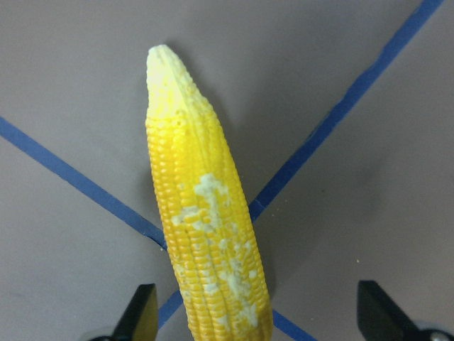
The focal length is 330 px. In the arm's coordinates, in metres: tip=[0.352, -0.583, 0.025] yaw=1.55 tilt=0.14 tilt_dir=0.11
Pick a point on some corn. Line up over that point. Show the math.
Corn: pixel (206, 227)
Where the gripper would land: (253, 280)
Error right in the image ≈ -0.023 m
Error up in the image ≈ 0.032 m
Image right, in the arm's axes = (cos(yaw), sin(yaw)) = (cos(1.55), sin(1.55)) = (0.021, 1.000)
Image up, in the arm's axes = (-sin(yaw), cos(yaw)) = (-1.000, 0.021)
Move = error right × image right + error up × image up = -0.023 × (0.021, 1.000) + 0.032 × (-1.000, 0.021) = (-0.032, -0.022) m
Target = tip + move = (0.352, -0.583) + (-0.032, -0.022) = (0.320, -0.605) m
Length of the move = √((-0.032)² + (-0.022)²) = 0.039 m
Lined up to begin with (within 0.02 m)? 0.039 ≥ 0.02, so no
